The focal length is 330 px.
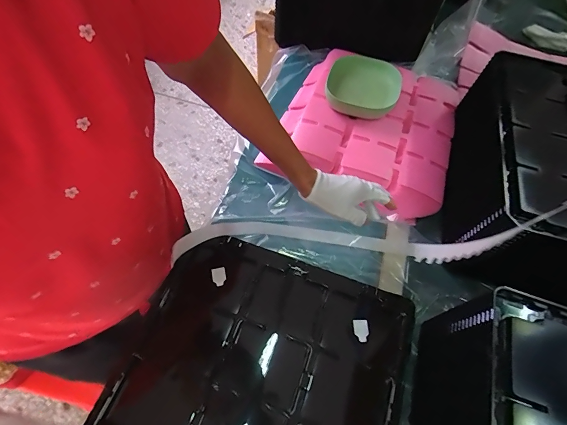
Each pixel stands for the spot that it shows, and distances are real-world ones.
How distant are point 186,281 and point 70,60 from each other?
1.082 ft

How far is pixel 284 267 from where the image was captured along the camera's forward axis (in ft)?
1.576

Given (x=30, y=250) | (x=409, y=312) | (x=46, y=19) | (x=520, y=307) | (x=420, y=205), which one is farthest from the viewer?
(x=420, y=205)

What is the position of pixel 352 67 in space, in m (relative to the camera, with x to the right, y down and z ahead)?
(0.144, -0.298, 0.687)

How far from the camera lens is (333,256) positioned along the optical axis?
1.835 ft

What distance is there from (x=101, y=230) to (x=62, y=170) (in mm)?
73

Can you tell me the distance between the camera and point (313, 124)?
0.648 meters

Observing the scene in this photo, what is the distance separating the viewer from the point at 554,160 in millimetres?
498

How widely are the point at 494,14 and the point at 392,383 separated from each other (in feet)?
3.423

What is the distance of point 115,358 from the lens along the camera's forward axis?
1.758 ft

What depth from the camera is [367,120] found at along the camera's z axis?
669mm

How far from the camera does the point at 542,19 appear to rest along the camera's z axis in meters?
0.901

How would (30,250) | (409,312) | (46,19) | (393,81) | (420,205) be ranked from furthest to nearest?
(393,81)
(420,205)
(409,312)
(30,250)
(46,19)

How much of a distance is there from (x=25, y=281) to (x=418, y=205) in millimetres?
553

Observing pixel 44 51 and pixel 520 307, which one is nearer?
pixel 44 51

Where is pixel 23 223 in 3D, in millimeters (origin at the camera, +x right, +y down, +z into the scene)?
(-172, 7, 222)

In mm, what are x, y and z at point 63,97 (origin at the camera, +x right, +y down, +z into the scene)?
(-135, -71, 205)

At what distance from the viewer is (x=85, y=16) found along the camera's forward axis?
199 millimetres

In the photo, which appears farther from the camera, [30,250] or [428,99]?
[428,99]

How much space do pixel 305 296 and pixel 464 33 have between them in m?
0.758

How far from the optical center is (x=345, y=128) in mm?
656

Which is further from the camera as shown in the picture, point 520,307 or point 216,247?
point 216,247

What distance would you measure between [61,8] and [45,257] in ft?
0.566
